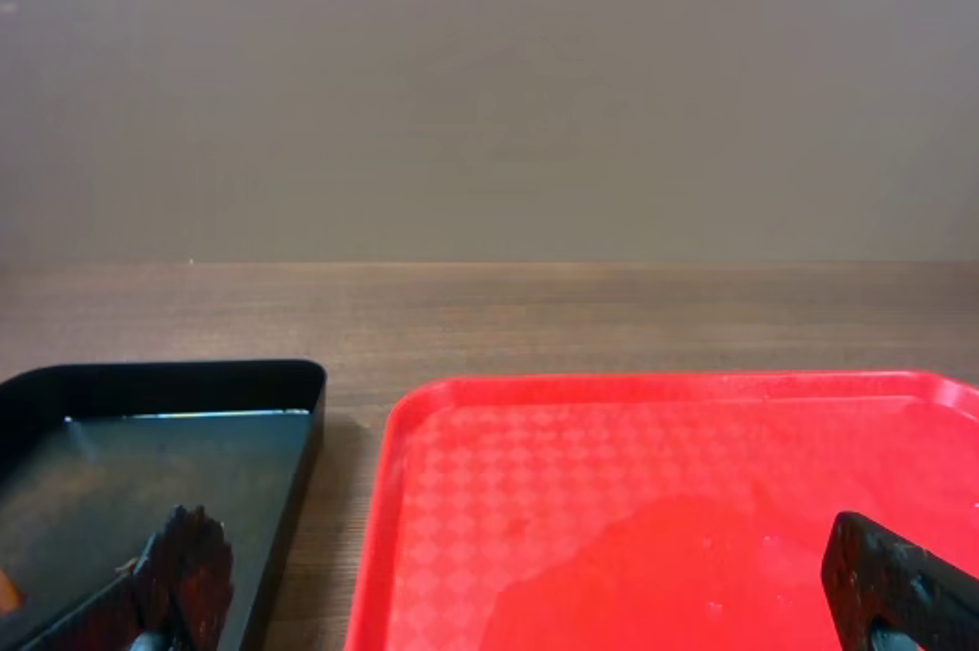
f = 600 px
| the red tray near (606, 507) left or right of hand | Right |
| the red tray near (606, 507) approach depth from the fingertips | 18.1 centimeters |
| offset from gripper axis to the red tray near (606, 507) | Right 4.3 centimeters and down 15.6 centimeters |
